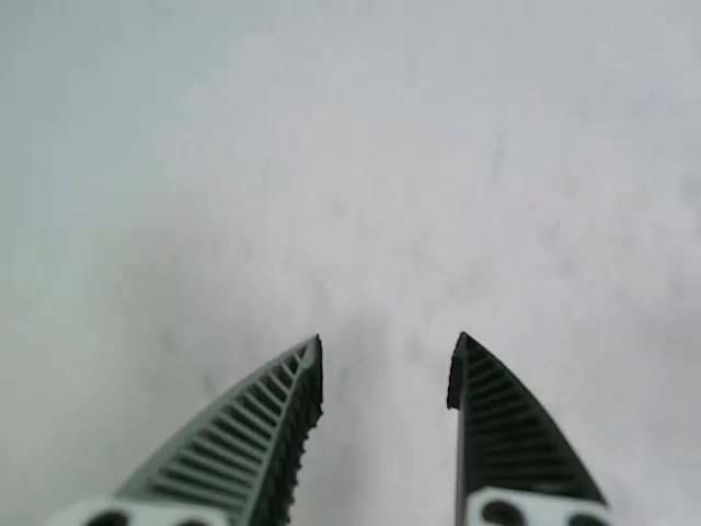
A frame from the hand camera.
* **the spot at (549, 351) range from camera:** 0.168 metres
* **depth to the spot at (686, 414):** 0.151 metres
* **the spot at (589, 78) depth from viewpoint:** 0.205 metres
